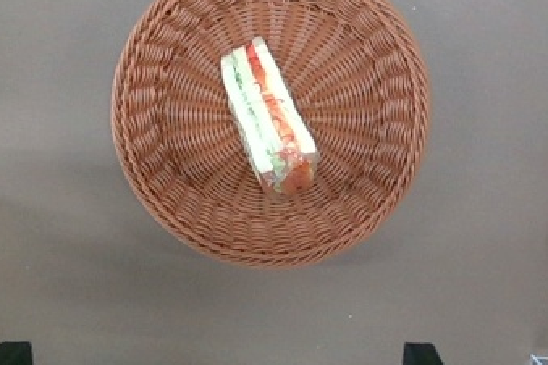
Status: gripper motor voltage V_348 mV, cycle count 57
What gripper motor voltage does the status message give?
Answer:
V_348 mV
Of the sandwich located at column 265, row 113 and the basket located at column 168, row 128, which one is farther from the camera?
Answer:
basket
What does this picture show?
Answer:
A packaged sandwich lies in a round reddish-brown wicker basket on a plain grey surface.
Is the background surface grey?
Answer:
Yes, it is grey.
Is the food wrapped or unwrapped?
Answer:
It is wrapped in clear plastic.
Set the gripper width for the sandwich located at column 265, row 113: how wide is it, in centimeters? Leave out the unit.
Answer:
5.3
